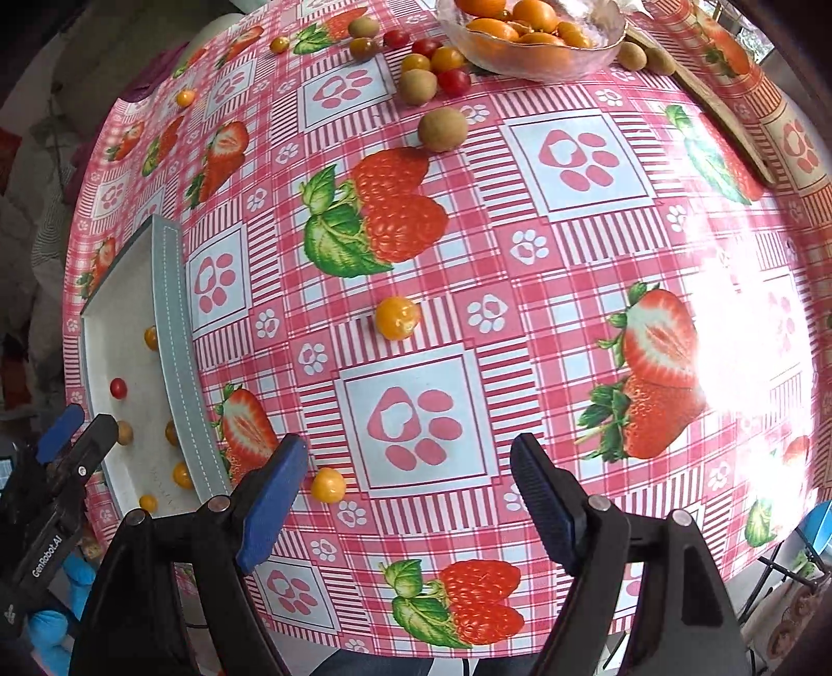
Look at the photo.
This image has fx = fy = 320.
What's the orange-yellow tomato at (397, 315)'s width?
0.8 inches.
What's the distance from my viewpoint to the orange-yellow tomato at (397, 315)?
5.8 inches.
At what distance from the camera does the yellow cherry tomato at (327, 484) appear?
6.3 inches.
